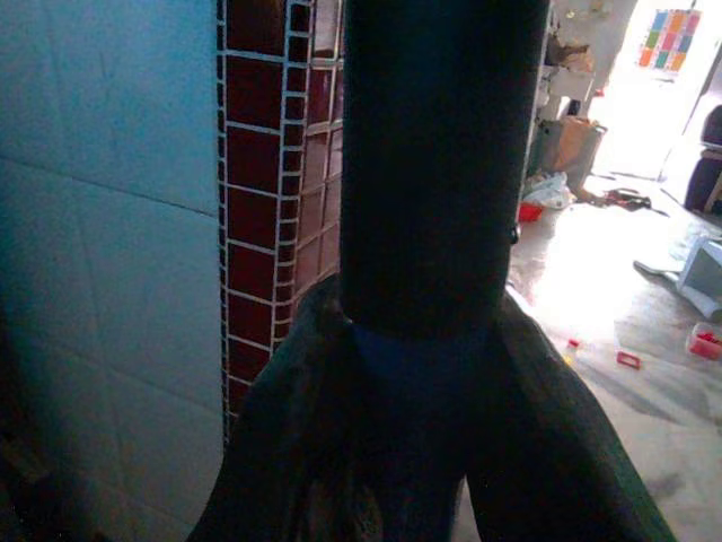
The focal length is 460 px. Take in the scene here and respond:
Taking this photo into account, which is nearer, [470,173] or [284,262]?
[470,173]

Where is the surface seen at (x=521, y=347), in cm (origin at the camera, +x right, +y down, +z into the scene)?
(2.3, 1.2, 6.6)

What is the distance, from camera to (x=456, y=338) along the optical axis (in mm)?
65

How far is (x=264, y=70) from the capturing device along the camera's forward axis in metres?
0.317

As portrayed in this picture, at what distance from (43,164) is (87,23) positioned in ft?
0.522

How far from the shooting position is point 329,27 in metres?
0.313

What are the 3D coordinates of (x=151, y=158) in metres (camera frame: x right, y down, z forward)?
(-0.183, -0.093, 0.397)

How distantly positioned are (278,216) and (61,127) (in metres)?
0.238

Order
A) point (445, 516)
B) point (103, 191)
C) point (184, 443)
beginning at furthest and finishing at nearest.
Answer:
point (184, 443) → point (103, 191) → point (445, 516)

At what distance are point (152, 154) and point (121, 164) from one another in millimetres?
42

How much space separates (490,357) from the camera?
6.8cm

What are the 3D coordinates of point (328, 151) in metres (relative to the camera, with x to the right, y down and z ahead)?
(-0.027, -0.093, 0.374)

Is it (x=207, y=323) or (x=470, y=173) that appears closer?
(x=470, y=173)

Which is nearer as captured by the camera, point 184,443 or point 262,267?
point 262,267

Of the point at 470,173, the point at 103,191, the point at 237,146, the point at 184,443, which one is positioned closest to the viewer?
the point at 470,173

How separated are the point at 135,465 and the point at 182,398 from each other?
0.646 feet

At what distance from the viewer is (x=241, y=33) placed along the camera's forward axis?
12.30 inches

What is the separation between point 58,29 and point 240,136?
0.190 m

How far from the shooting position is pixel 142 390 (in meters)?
0.541

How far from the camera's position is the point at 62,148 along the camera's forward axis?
17.00 inches

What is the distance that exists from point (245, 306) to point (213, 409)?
0.164 m

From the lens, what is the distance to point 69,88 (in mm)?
399

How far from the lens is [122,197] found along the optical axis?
42.8 cm
